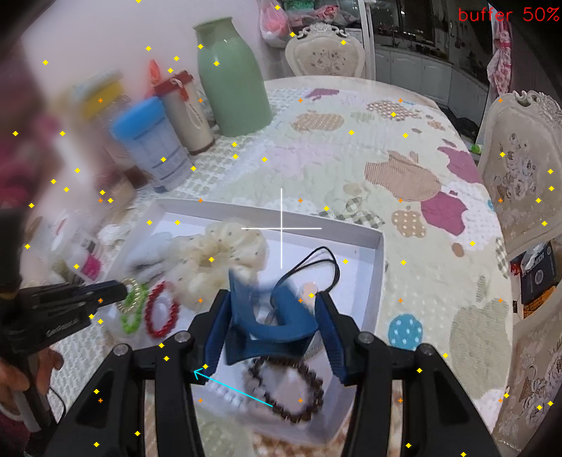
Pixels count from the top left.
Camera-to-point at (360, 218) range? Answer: Roughly 249 mm.
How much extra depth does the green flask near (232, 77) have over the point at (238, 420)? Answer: Estimated 178 mm.
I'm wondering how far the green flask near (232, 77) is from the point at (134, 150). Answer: Straight line: 234 mm.
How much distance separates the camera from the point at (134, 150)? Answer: Around 298 mm.
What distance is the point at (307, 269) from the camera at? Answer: It's about 227 mm away.
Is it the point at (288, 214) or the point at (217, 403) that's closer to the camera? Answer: Pretty sure it's the point at (217, 403).
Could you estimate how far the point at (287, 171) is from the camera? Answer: Maybe 327 mm.
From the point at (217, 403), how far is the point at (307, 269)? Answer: 172 mm
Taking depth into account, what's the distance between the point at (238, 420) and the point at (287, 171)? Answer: roughly 337 mm
